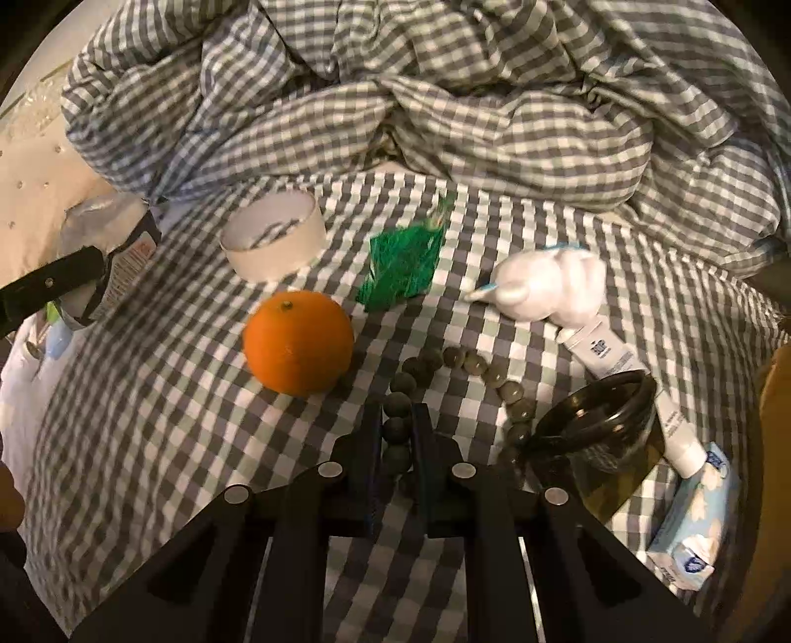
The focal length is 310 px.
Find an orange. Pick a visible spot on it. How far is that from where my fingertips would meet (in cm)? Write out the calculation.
Where the fingertips would meet: at (398, 416), depth ≈ 12.9 cm
Orange: at (297, 340), depth ≈ 12.8 cm
Ahead = object depth - fingertip depth = 12.8 - 12.9 = -0.1 cm
Right of the fingertips ≈ -4.3 cm
Down from the fingertips ≈ -3.3 cm
Distance = √(ahead² + right² + down²) = √((-0.1)² + (-4.3)² + (-3.3)²) = 5.4 cm
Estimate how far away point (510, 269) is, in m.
0.14
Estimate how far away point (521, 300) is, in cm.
13.7
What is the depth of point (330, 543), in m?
0.11
